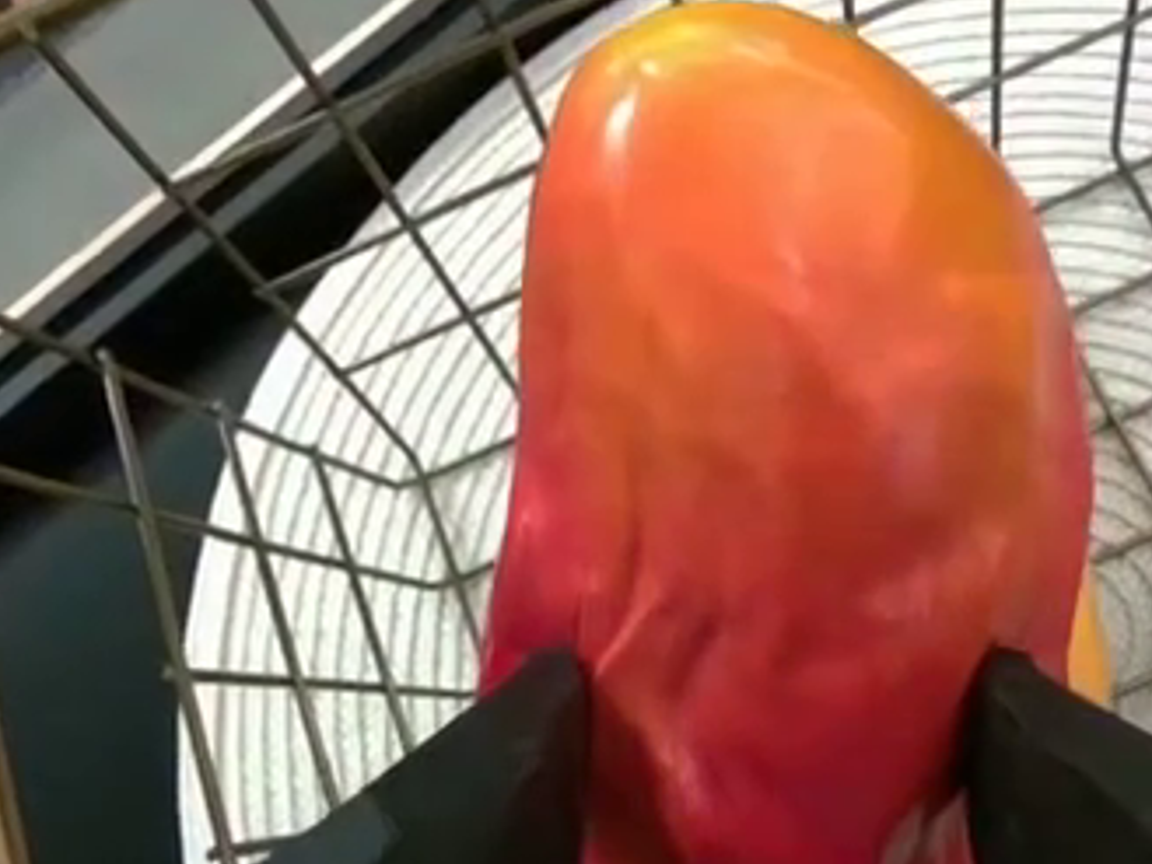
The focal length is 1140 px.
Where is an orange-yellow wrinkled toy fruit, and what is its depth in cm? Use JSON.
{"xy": [796, 515], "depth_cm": 9.1}
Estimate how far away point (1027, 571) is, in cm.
9.9
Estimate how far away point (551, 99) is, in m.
0.278
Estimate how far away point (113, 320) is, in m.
0.265
